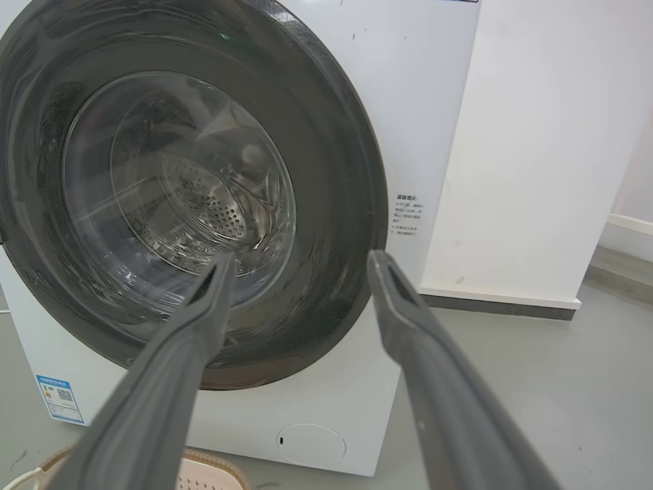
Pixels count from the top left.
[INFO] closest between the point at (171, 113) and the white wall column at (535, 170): point at (171, 113)
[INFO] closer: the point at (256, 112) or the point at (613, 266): point at (256, 112)
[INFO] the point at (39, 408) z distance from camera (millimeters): 648
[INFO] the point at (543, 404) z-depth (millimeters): 797
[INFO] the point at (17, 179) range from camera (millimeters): 376
